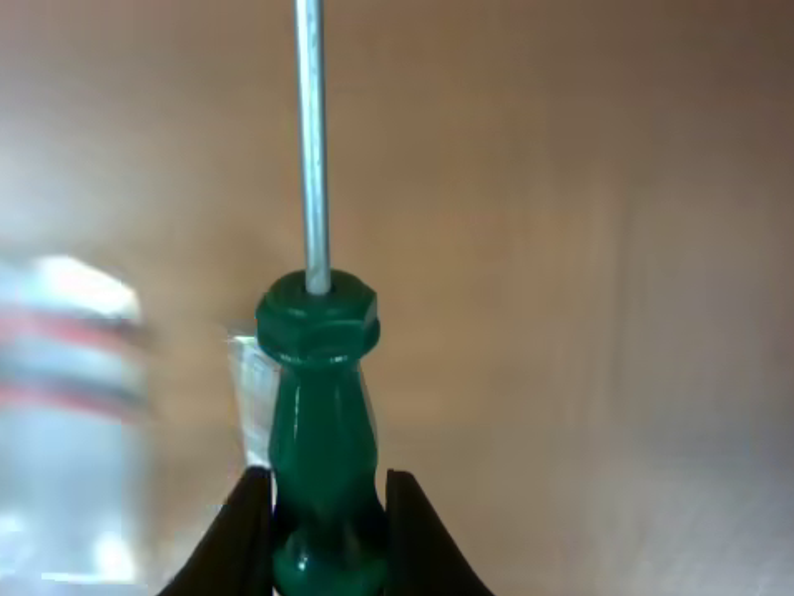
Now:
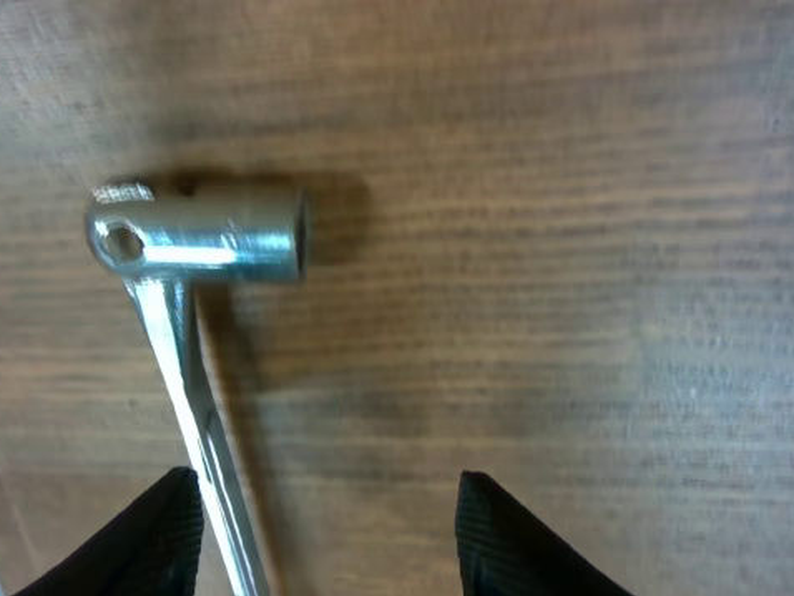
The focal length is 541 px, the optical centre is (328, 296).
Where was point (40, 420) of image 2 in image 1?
[204, 447]
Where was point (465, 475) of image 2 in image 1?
on the gripper
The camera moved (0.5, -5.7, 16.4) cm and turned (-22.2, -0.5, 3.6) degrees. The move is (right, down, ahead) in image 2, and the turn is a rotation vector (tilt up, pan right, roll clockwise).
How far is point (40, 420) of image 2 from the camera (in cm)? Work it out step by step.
In image 1: (204, 447)
Lens distortion: small
With the camera's turn undone = (204, 447) rotated by (22.2, 0.5, -3.6) degrees = (216, 240)
Shift in y = 240 - 420 = -180 px
Pixels from centre = 240 - 296 = -56 px
Depth = (focal length · move down - pixels from centre · move ahead) / shift = (541 · (-5.7) - (-56) · 16.4) / (-180) = (-3083.7 - (-918.4)) / (-180) = -2165.3 / (-180) = 12.0 cm
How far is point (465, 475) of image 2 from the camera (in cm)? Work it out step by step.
In image 1: it moves with the camera, so can't triangulate
Depth ≈ 9.0 cm
